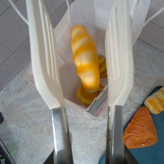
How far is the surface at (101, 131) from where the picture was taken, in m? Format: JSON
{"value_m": 0.335}

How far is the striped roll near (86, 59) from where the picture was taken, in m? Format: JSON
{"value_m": 0.162}

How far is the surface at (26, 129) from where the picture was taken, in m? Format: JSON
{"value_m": 0.400}

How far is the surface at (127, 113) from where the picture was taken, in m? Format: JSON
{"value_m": 0.336}

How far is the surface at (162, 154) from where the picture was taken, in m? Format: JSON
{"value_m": 0.266}

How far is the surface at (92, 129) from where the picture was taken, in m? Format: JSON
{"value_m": 0.344}

